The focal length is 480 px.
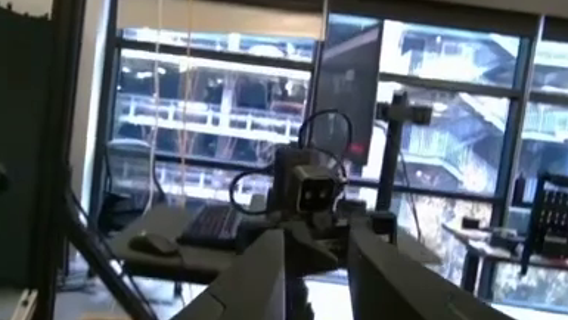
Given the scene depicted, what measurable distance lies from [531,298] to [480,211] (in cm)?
83.2

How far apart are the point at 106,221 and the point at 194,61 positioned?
1.433 meters

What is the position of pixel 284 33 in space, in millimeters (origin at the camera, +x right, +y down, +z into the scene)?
(-3, -1002, 3789)

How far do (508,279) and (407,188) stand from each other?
3.621 feet

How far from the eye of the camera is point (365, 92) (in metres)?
1.202

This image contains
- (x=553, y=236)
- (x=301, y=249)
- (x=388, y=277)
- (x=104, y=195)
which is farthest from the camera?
(x=104, y=195)

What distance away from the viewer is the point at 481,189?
3762 millimetres

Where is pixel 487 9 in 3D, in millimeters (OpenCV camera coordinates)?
(1576, -1167, 3730)

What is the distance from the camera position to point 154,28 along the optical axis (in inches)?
150.01

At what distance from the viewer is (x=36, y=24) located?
10.467 feet

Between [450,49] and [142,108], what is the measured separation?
2.478 meters

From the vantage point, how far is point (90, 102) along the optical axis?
12.097 ft

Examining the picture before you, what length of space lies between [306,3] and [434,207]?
1898 millimetres

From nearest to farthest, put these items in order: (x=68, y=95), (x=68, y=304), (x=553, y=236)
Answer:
(x=68, y=95), (x=68, y=304), (x=553, y=236)

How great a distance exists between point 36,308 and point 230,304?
75.2cm

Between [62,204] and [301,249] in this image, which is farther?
[62,204]

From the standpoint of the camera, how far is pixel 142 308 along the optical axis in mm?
709

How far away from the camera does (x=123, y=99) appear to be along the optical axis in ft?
12.454

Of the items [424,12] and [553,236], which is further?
[424,12]

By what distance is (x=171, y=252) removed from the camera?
110.1 centimetres

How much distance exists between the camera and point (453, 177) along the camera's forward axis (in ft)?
12.337

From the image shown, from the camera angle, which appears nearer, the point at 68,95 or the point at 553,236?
the point at 68,95

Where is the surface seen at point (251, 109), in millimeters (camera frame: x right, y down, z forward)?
(-259, -396, 3784)
